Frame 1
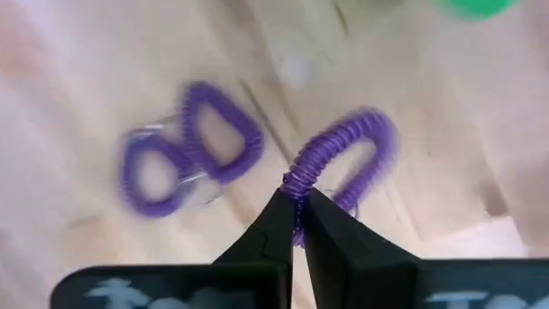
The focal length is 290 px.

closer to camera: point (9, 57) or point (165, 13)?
point (165, 13)
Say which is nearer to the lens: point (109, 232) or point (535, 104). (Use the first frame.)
point (535, 104)
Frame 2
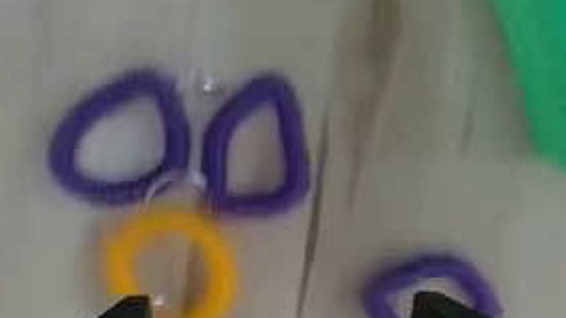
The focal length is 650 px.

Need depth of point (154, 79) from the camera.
24 centimetres
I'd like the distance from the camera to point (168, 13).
25 centimetres
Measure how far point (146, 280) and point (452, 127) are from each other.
13 centimetres
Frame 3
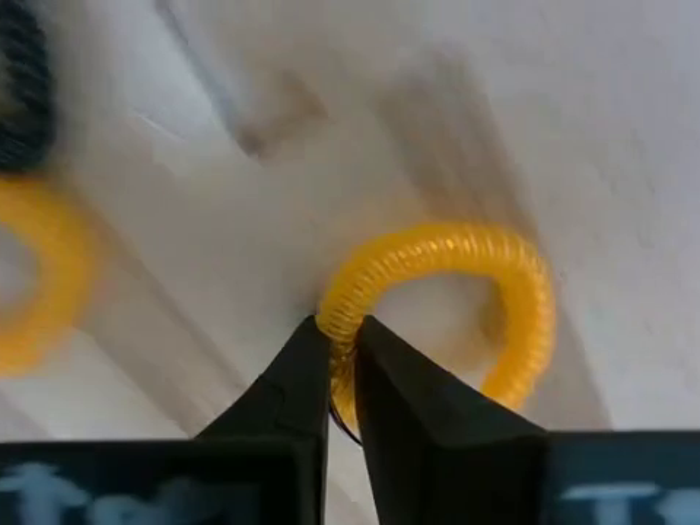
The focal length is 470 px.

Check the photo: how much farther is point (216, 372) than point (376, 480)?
3 centimetres
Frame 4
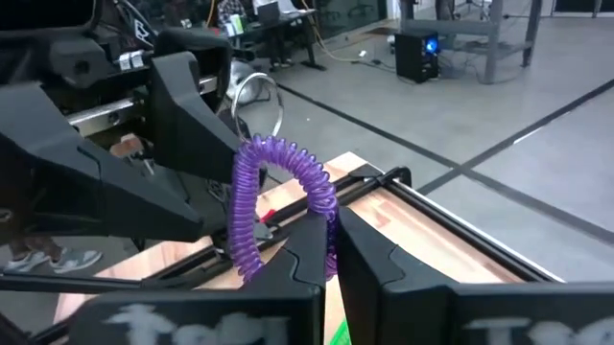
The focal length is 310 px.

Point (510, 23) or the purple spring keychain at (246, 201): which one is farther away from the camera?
point (510, 23)
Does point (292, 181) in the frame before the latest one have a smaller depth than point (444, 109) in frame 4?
yep
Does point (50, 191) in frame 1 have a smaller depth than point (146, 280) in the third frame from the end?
yep
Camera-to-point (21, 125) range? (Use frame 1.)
18 centimetres
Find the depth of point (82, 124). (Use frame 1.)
17 centimetres
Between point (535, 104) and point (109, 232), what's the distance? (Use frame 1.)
25 centimetres
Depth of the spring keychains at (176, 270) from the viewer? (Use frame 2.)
24 centimetres
